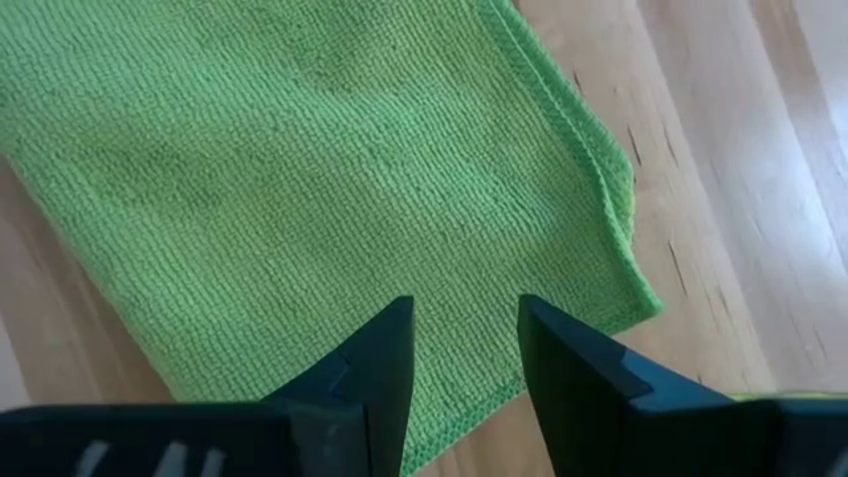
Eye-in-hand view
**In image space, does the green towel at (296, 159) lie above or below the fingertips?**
above

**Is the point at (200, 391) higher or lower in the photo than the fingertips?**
lower

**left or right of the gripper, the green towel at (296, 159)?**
left

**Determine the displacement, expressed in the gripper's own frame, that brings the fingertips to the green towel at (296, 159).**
left by 5.2 cm, up by 3.3 cm, forward by 3.6 cm

